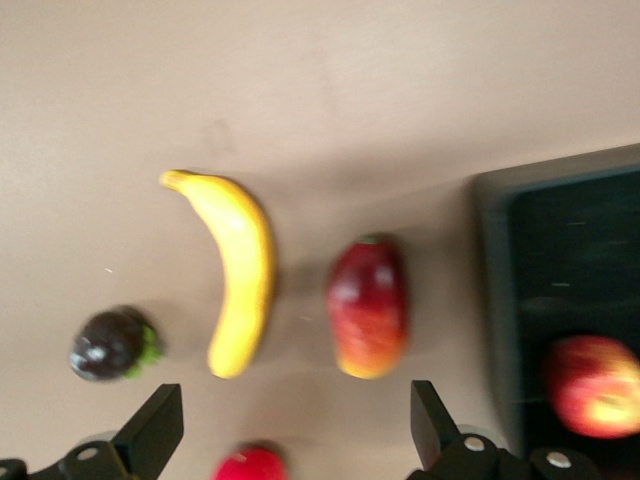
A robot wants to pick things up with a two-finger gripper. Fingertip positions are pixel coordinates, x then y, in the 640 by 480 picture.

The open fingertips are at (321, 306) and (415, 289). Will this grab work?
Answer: Yes

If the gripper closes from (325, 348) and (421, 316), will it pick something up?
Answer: Yes

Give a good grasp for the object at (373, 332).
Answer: [[319, 311], [419, 301]]

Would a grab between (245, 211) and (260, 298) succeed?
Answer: No

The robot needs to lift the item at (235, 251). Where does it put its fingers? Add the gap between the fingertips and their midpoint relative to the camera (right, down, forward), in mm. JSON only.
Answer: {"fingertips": [[221, 272], [286, 262]], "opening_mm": 59, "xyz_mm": [-59, 20, 332]}

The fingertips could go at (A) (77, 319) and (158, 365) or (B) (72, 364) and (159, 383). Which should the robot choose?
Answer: A

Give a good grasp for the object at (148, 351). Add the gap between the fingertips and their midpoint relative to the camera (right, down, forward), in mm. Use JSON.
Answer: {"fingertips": [[82, 309], [154, 373]], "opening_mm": 87, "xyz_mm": [-187, 90, 353]}

